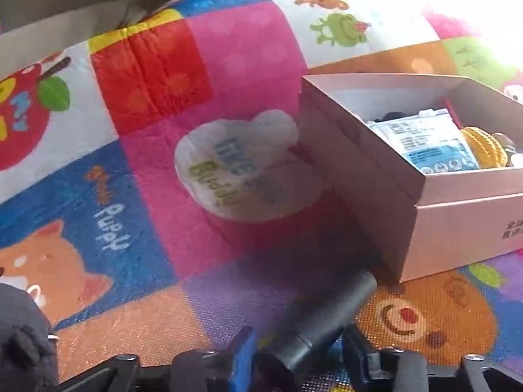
Prompt: Hey, can you tell me whether the black plush toy is closer to the camera or farther from it than the pink box located at x=428, y=224?
Response: closer

Prompt: Do you think the black cylinder is narrow enough for the gripper fingers if they open to 40 millimeters?
Response: yes

Prompt: Toward the pink box located at x=428, y=224: must the black cylinder shift left or right in the frame?
Response: right

Prompt: If someone slid the pink box located at x=428, y=224 over to the black plush toy, would it travel up or down in the frame?
Response: down

